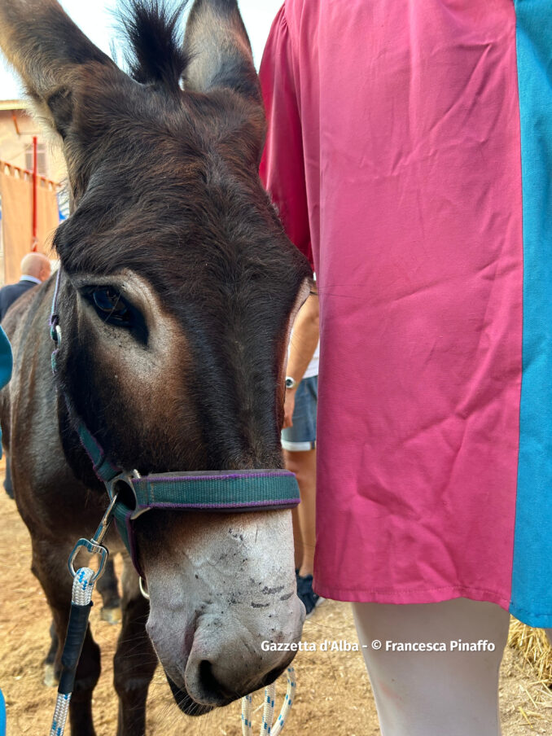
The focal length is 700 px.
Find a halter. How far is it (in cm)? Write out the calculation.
Location: (168, 484)
Edges: (71, 420), (293, 506)
Size in pixels = √((293 − 71)² + (506 − 420)²) = 238 px
Physical size ≈ 24.0 cm
Distance = focal length × physical size ÷ size in pixels = 700 × 24.0 ÷ 238 = 70.6 cm
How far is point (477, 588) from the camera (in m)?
0.689
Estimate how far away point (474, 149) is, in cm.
69.4
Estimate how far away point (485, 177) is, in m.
0.694
